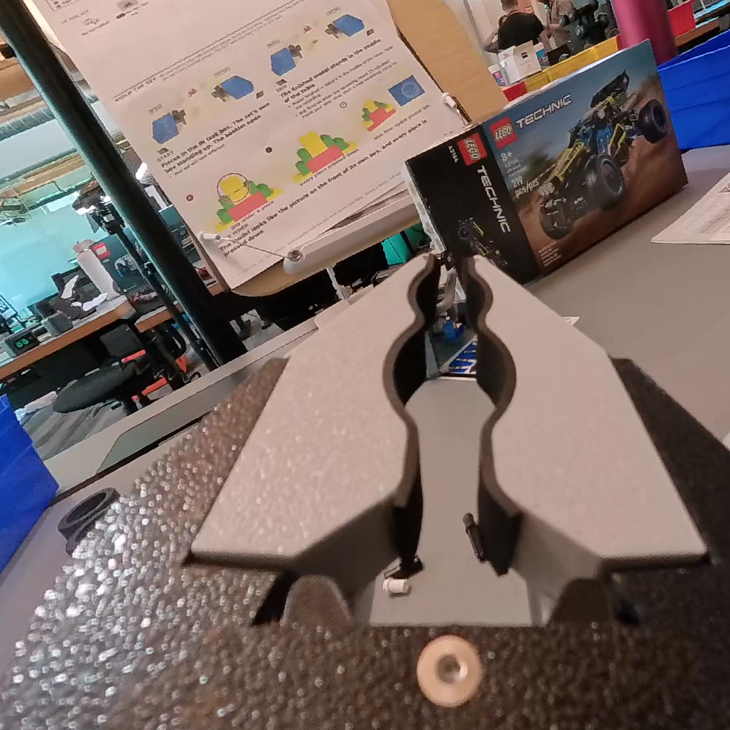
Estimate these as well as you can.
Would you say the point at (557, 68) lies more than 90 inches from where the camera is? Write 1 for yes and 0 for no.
0
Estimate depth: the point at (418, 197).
Around 0.401 metres.
